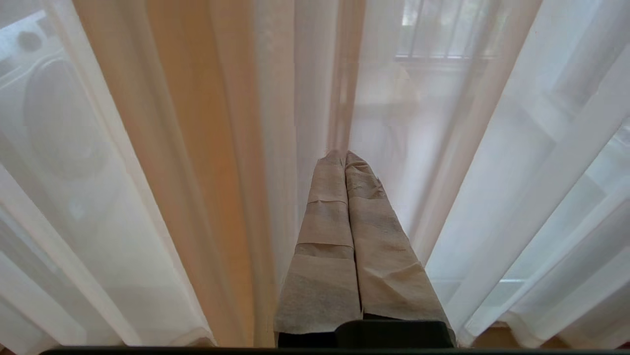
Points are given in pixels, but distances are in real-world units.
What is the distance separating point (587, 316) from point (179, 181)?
1.241 m

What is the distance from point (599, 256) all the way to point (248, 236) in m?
0.925

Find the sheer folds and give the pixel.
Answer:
[492, 148]

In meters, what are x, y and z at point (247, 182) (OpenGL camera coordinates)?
(-0.114, 0.000, -0.542)

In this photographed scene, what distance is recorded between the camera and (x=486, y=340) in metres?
1.170

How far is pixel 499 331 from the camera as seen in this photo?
119.1cm

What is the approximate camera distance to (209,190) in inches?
20.31

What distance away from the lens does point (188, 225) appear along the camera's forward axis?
550 mm

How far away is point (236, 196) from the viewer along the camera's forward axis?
21.17 inches

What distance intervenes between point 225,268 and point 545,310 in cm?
103.9

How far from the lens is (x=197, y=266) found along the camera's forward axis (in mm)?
613

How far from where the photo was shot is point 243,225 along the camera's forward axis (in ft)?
1.903

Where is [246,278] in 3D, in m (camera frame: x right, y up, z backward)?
(-0.144, -0.200, -0.666)

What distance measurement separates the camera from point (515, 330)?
1.185m
